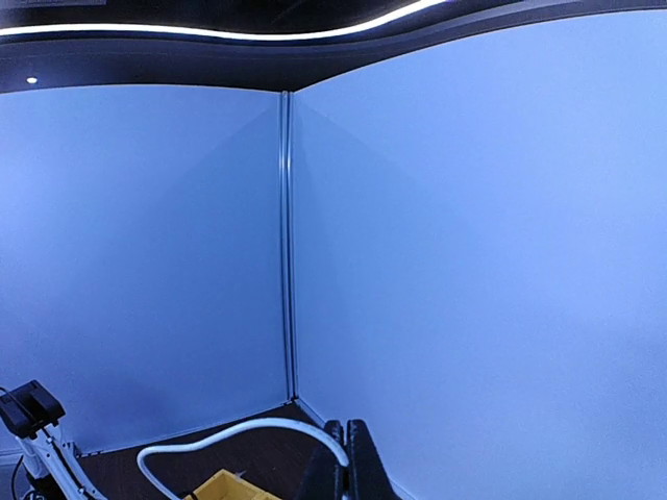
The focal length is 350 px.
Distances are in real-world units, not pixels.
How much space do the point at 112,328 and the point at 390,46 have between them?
10.754 ft

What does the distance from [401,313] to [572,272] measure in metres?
0.35

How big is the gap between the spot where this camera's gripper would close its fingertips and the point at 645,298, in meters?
0.43

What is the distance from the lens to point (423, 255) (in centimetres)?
61.0

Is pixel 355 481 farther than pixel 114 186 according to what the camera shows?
No

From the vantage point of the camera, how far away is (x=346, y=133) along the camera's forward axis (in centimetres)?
74.6

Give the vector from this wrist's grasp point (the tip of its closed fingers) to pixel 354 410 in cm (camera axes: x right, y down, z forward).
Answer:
(3.9, 35.9, 74.0)

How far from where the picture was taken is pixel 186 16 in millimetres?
2231

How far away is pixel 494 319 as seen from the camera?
0.50 meters

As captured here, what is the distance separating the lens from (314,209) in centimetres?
88.6

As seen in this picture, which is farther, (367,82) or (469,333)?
(367,82)

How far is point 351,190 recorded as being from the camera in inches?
29.75

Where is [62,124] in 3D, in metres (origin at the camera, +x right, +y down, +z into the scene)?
(-0.633, -0.282, 0.602)

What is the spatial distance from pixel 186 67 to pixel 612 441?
129.12 inches

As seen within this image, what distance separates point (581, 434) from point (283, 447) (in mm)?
727

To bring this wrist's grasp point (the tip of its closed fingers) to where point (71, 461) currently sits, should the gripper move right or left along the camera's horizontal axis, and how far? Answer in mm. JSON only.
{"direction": "left", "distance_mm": 420}

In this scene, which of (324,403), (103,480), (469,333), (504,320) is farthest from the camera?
(324,403)

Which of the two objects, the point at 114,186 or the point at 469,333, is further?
the point at 114,186

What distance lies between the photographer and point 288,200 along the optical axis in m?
0.98

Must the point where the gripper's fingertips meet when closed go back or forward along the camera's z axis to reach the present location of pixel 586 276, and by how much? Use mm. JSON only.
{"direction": "forward", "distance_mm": 284}

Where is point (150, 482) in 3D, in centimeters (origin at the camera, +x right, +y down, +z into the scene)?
(-45.8, 57.2, 64.4)

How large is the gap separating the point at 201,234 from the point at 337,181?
374 millimetres

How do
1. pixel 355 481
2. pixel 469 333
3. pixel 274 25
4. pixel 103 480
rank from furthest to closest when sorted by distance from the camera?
pixel 274 25 → pixel 103 480 → pixel 469 333 → pixel 355 481

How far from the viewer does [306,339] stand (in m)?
0.99

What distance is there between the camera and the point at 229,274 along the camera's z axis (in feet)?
3.04

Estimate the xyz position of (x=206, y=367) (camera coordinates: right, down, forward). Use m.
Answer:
(-0.376, 0.341, 0.924)

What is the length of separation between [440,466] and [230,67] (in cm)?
320.7
